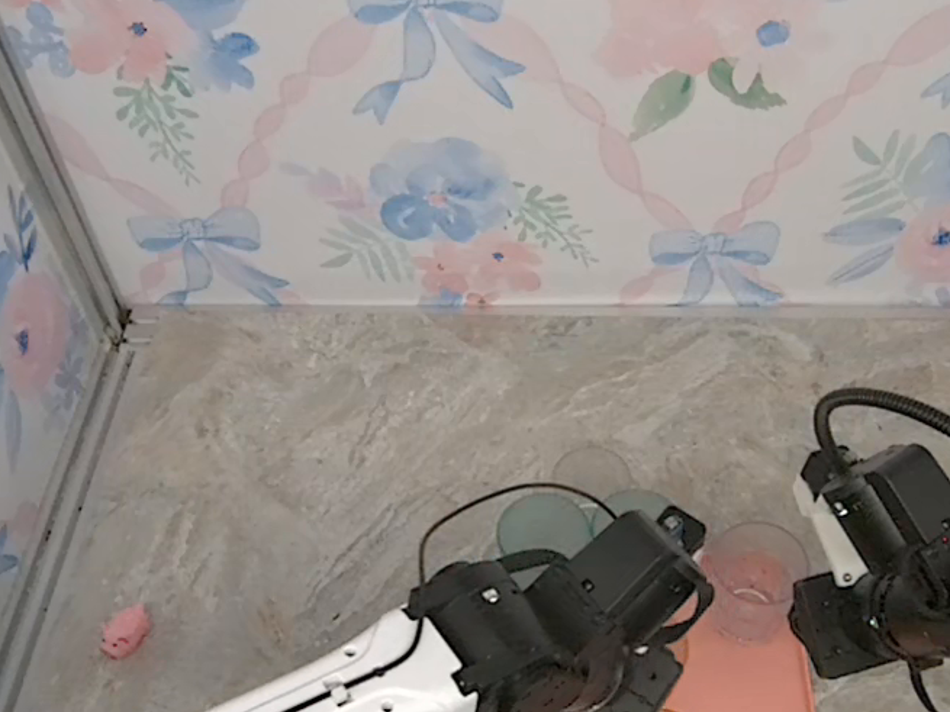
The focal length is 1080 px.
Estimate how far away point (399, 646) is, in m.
0.520
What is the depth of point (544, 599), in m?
0.600
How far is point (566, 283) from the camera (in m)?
1.257
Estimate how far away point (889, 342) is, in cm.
122.5
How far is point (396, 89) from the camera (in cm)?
107.4
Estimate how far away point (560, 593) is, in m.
0.597
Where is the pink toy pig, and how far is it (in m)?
(121, 635), 0.956 m
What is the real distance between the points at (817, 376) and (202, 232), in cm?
70.3
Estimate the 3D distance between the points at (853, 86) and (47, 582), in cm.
92.2
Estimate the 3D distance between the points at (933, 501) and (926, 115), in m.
0.616
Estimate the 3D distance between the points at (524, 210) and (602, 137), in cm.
12.7
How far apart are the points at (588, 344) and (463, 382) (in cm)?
14.9
